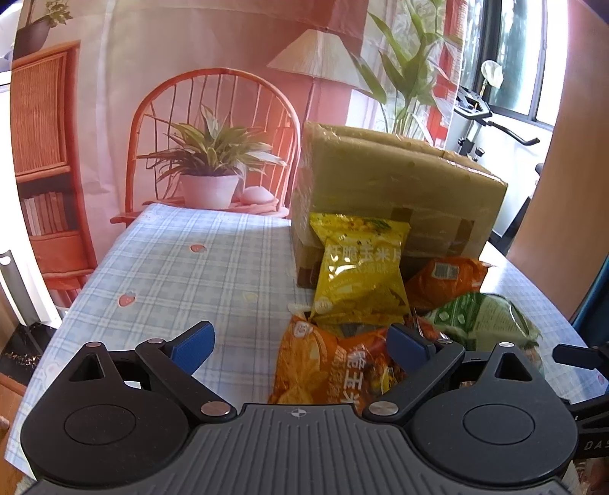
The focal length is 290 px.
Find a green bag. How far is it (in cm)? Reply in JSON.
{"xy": [491, 320], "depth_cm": 23.2}
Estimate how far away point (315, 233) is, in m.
0.36
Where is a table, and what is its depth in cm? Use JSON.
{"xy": [171, 274], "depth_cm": 39.1}
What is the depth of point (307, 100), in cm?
59.3
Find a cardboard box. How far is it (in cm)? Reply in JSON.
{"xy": [392, 190], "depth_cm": 32.7}
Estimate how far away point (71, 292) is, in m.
0.61
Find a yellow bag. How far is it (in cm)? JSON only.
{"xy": [360, 274], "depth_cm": 30.4}
